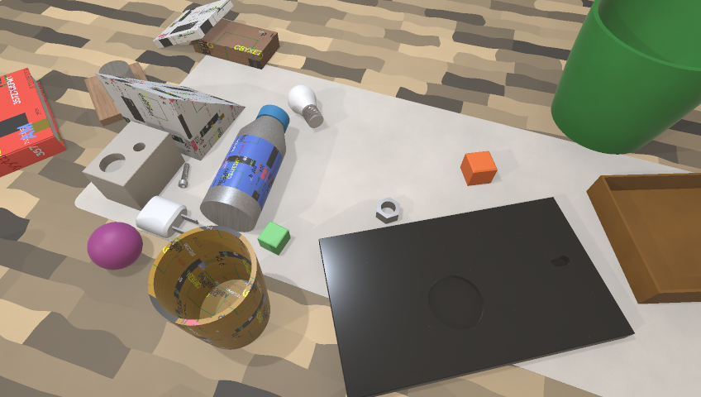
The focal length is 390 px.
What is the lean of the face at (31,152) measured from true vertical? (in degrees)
0
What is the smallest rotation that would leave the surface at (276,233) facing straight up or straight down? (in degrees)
0
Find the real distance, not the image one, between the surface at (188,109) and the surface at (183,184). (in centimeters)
7
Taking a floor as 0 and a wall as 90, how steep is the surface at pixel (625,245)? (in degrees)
90
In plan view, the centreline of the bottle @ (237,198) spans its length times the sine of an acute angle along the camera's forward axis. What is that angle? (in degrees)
77
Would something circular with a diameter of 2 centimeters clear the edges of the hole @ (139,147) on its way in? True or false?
false
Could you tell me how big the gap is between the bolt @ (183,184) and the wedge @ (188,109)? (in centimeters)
1
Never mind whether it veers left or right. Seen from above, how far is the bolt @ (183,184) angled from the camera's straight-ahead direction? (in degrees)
5
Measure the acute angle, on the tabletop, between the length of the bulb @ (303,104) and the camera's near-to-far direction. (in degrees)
29
